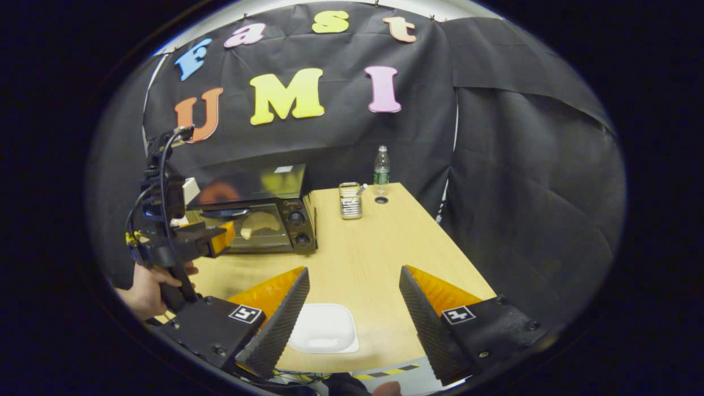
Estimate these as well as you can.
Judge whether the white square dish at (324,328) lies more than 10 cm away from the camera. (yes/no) Yes
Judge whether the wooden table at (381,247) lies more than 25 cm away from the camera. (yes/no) Yes
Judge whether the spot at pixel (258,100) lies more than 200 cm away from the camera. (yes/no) No
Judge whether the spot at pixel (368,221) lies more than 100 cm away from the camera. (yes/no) No
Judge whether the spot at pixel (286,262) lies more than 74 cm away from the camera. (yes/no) No
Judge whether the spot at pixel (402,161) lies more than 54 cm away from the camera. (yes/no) Yes
